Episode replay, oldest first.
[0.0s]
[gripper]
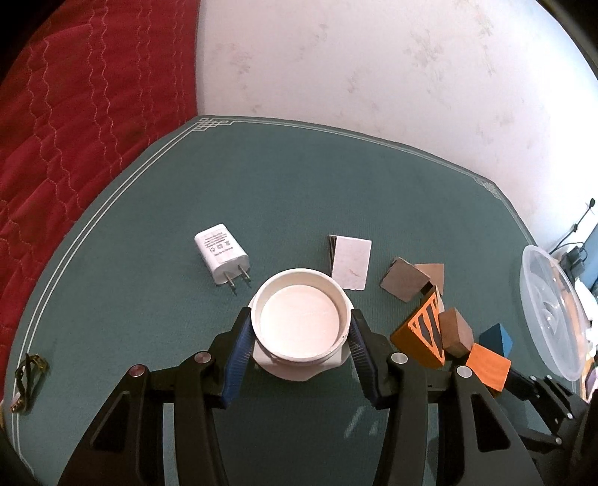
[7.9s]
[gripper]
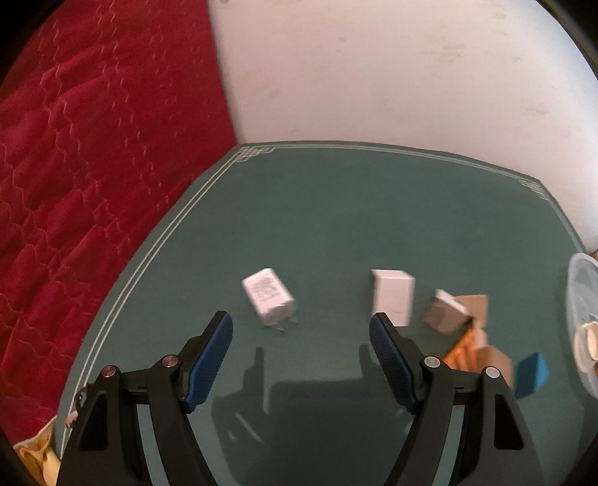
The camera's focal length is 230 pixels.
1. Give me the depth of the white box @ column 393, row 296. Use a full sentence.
From where the picture was taken, the white box @ column 393, row 296 is about 17.0 centimetres away.
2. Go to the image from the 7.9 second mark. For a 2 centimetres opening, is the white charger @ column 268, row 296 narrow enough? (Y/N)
N
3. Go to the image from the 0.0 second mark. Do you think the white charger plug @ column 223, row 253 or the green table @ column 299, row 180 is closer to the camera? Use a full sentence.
Between the green table @ column 299, row 180 and the white charger plug @ column 223, row 253, the nearer to the camera turns out to be the white charger plug.
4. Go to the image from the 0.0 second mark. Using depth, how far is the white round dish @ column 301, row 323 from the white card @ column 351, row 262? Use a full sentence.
The estimated distance from the white card @ column 351, row 262 to the white round dish @ column 301, row 323 is 8.4 centimetres.
